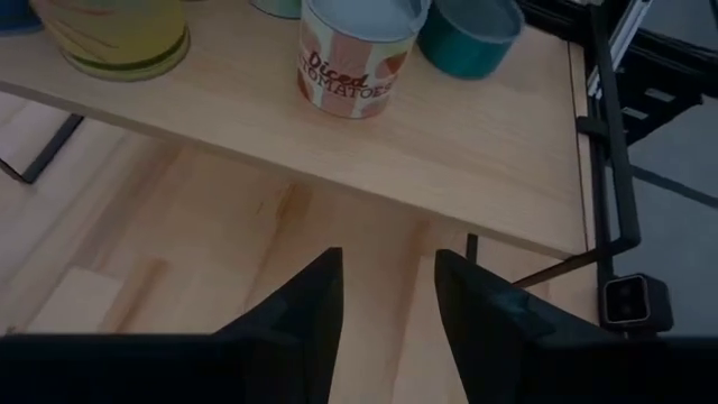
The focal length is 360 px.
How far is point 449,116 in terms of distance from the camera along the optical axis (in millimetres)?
239

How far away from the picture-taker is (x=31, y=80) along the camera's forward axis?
18.7 cm

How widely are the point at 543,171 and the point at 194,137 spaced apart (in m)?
0.212

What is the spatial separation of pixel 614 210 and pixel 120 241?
1.191ft

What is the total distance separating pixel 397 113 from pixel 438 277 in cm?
15.0

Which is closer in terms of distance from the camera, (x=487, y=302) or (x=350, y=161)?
(x=487, y=302)

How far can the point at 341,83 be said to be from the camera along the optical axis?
19.8 centimetres

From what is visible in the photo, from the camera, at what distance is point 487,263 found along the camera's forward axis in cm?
36.4

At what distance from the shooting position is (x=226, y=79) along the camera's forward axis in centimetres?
21.4

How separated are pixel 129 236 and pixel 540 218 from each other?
1.029 feet

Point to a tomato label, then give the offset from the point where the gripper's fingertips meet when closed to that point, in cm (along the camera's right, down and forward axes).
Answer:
[353, 56], offset (-1.4, -9.4, 7.3)

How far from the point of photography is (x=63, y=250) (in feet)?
0.939

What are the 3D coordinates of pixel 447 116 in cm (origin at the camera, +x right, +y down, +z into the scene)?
(5.6, -5.9, 23.8)

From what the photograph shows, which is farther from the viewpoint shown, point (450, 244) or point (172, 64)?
point (450, 244)

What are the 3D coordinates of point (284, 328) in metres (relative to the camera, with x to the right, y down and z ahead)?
(-0.013, 0.020, 0.061)

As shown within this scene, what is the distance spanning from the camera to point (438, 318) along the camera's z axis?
0.329 metres

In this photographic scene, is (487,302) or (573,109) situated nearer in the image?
(487,302)

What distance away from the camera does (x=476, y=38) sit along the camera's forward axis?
232 mm
